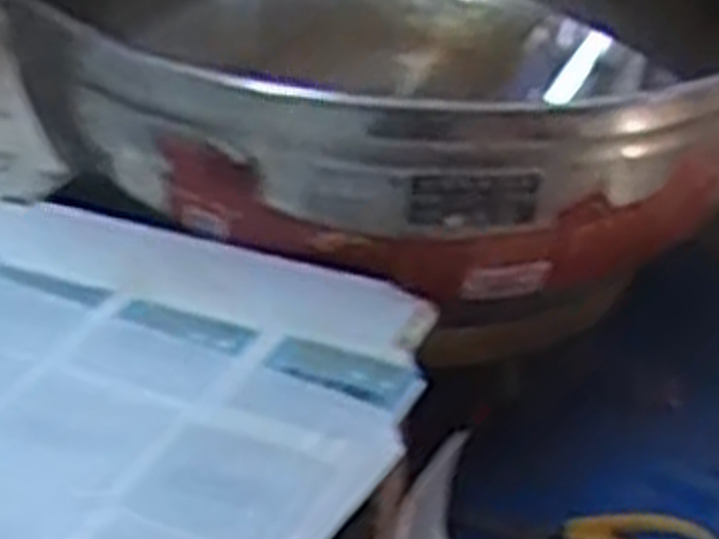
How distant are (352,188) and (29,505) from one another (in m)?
0.152

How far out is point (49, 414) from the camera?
1.403 feet

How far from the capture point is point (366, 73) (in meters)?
0.640

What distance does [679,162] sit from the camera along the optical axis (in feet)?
1.694

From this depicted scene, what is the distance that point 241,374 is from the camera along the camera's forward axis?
1.459 feet

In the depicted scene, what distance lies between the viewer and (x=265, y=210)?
0.498 meters

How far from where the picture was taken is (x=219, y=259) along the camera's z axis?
0.506 metres

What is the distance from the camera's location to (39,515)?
1.273ft

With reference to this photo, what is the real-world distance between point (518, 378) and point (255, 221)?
0.461ft

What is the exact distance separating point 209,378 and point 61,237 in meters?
0.109

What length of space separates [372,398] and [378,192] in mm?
76

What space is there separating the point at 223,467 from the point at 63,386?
0.064m

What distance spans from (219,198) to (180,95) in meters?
0.038

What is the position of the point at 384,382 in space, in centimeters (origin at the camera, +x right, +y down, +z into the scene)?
(0.8, 3.4, 44.2)

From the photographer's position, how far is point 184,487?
0.400 metres

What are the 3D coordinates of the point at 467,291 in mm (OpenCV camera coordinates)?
(38, 8, 520)

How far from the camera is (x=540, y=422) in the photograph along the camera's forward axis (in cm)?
60.1

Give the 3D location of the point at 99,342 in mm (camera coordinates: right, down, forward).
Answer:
(-82, 23, 462)
